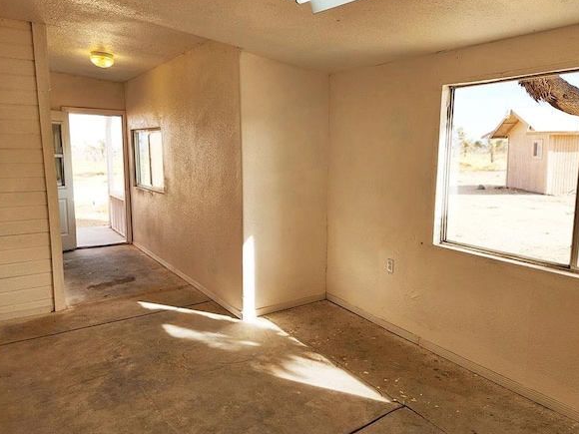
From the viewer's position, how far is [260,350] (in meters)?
3.11

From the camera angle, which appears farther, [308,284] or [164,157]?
[164,157]

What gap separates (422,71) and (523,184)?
3.55 ft

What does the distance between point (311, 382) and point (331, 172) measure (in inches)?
79.1

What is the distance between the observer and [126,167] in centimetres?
618

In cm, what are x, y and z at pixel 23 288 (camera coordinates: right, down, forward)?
(-232, 63, 362)

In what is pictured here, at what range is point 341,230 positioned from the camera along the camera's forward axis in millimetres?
3935

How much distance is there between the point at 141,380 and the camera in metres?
2.68

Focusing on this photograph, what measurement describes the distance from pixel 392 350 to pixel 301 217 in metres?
1.45

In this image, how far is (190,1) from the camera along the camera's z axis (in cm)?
216

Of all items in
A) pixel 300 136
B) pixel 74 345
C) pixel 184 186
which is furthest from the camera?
pixel 184 186

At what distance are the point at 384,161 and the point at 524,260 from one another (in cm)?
129

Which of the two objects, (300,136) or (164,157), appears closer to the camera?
(300,136)

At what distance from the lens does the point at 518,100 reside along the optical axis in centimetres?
258

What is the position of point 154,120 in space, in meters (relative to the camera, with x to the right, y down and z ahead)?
(-1.72, -1.23, 5.21)

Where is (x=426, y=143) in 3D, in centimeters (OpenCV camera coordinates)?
(102, -55, 302)

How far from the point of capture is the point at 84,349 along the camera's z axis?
308 centimetres

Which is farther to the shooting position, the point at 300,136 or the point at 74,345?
the point at 300,136

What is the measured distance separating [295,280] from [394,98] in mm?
1906

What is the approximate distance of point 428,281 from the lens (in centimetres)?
310

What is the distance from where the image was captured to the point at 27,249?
358 cm

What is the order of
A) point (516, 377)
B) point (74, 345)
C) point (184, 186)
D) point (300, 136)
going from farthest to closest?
point (184, 186), point (300, 136), point (74, 345), point (516, 377)

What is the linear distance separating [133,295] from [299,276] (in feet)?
5.69
